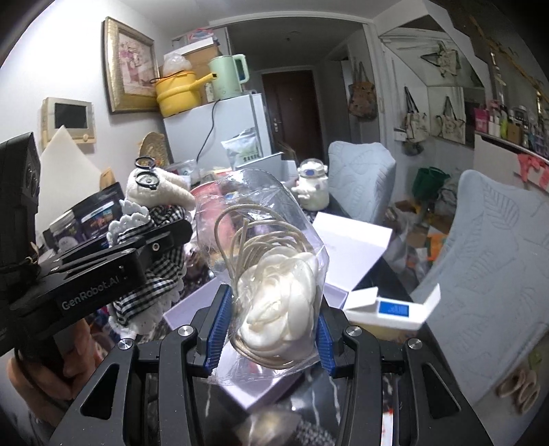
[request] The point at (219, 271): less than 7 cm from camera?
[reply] Nope
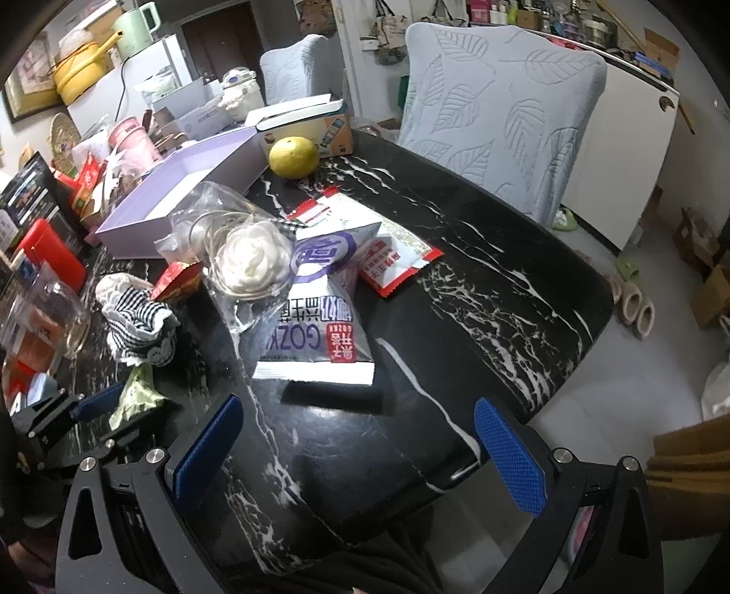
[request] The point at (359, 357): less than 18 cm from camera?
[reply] Yep
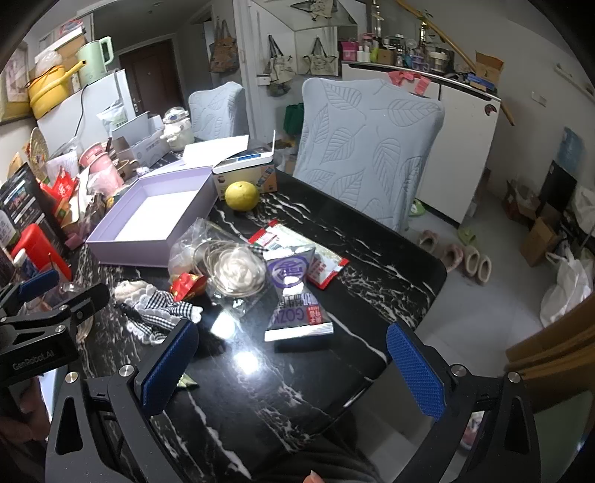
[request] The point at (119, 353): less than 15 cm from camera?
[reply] Nope
